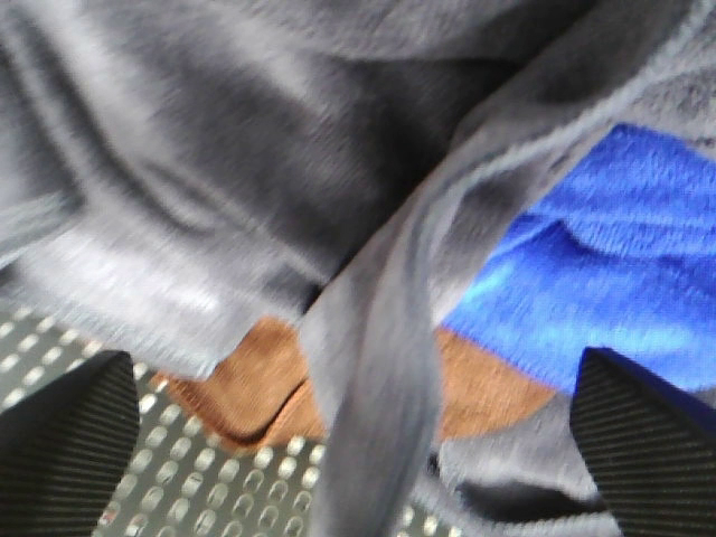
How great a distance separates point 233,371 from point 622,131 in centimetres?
15.7

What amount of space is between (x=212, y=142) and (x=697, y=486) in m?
0.11

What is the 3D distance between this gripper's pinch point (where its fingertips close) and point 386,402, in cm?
2.7

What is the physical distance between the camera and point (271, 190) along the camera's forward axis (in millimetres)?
132

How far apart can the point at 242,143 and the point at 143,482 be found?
140 millimetres

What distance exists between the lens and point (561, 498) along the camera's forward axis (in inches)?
7.47

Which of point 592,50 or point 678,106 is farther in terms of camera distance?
point 678,106

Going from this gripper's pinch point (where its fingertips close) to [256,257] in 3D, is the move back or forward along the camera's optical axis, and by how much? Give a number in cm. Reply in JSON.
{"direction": "forward", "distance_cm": 2.8}

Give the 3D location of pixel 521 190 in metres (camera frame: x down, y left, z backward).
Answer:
(-0.012, -0.036, -0.121)

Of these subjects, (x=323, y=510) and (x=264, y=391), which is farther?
(x=264, y=391)

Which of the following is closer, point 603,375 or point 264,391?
point 603,375

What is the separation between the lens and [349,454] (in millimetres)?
101

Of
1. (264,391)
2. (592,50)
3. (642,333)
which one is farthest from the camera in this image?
(264,391)

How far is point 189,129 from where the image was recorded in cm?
12.5

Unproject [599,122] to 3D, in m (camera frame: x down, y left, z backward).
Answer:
(-0.017, -0.034, -0.078)

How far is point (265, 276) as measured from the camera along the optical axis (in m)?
0.15

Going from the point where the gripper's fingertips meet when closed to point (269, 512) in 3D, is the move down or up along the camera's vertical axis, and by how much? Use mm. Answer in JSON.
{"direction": "down", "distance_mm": 68}

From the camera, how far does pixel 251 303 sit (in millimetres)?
161

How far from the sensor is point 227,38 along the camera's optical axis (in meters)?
0.12

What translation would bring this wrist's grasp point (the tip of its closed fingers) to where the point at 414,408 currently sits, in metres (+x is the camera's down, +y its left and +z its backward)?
(-0.004, -0.010, 0.029)

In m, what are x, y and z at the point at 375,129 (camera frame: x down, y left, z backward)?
(-0.026, -0.004, -0.125)

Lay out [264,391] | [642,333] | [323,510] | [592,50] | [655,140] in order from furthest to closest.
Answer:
1. [264,391]
2. [642,333]
3. [655,140]
4. [323,510]
5. [592,50]

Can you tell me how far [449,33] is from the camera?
0.09 metres

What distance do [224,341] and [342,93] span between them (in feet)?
0.30

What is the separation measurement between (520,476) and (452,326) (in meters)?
0.06

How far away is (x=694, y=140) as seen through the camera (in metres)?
0.12

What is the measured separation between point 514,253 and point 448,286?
0.100 feet
